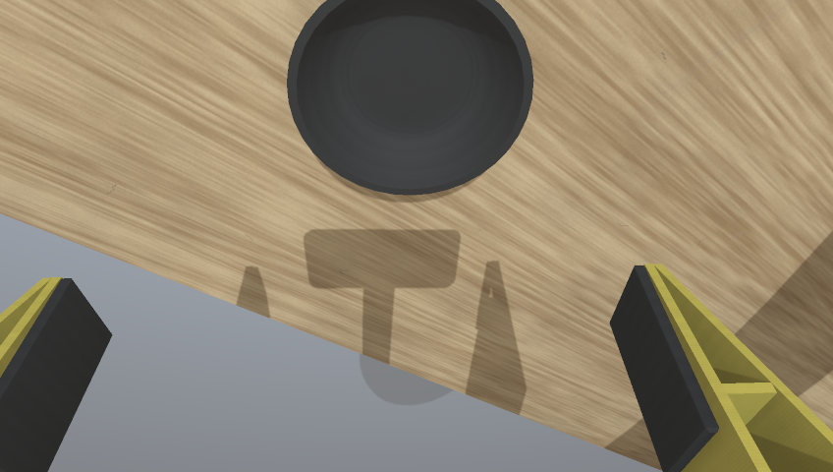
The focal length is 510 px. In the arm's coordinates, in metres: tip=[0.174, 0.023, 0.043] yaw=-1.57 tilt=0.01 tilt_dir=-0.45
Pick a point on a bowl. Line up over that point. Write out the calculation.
Bowl: pixel (410, 90)
Going straight down, the gripper lands at: (374, 66)
Error right in the image ≈ 0.012 m
Error up in the image ≈ -0.009 m
Image right, in the arm's axes = (cos(yaw), sin(yaw)) = (cos(-1.57), sin(-1.57)) = (0.001, -1.000)
Image up, in the arm's axes = (-sin(yaw), cos(yaw)) = (1.000, 0.001)
Move = error right * image right + error up * image up = 0.012 * (0.001, -1.000) + (-0.009) * (1.000, 0.001) = (-0.009, -0.012) m
Target = tip + move = (0.174, 0.023) + (-0.009, -0.012) = (0.165, 0.011) m
Length of the move = sqrt((-0.009)^2 + (-0.012)^2) = 0.015 m
Lined up already (within 0.02 m)? 0.015 < 0.02, so yes
